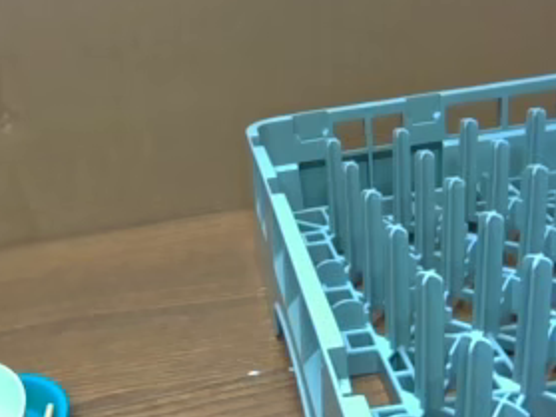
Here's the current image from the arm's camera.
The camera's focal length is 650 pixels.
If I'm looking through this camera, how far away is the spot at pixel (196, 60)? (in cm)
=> 56.2 cm
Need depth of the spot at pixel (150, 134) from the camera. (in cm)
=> 58.2 cm
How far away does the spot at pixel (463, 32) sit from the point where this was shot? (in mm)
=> 600 mm
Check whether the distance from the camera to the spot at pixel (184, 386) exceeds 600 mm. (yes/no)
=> no
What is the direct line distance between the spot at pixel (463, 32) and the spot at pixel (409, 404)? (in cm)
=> 37.8 cm
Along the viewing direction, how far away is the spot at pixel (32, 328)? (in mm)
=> 468 mm
